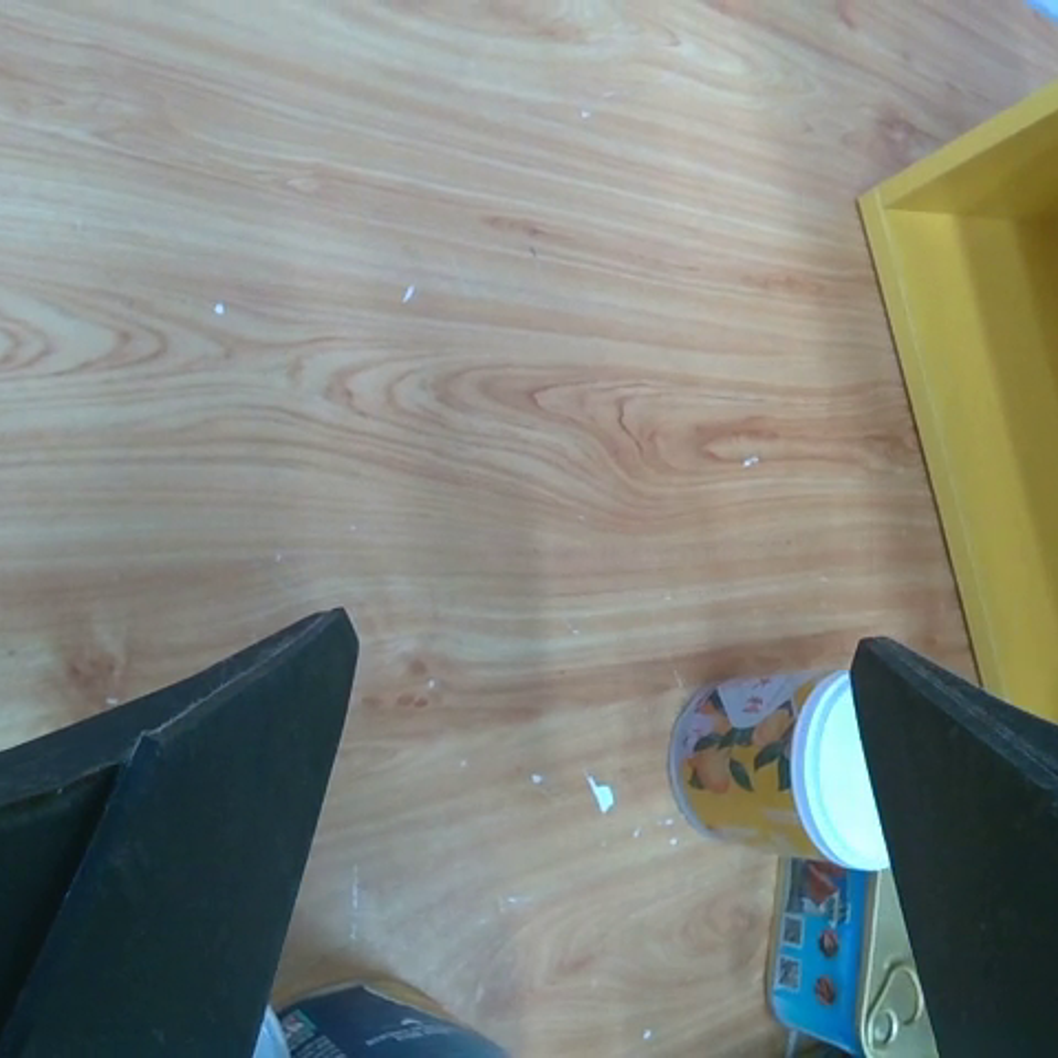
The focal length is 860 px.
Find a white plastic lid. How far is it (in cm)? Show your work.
Location: (834, 792)
Opposite edges: (811, 693), (850, 867)
Size in the image = sqrt((850 - 811)^2 + (867 - 693)^2) = 178 px
Real size ≈ 5.7 cm
Depth = focal length * real size / size in the image = 860 * 5.7 / 178 = 27.5 cm
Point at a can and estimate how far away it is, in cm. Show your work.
Location: (770, 772)
Opposite edges: (763, 676), (783, 854)
Size in the image = sqrt((783 - 763)^2 + (854 - 676)^2) = 179 px
Real size ≈ 6.2 cm
Depth = focal length * real size / size in the image = 860 * 6.2 / 179 = 29.8 cm
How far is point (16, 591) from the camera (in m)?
0.221
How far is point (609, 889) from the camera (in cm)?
30.7
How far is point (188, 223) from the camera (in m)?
0.261
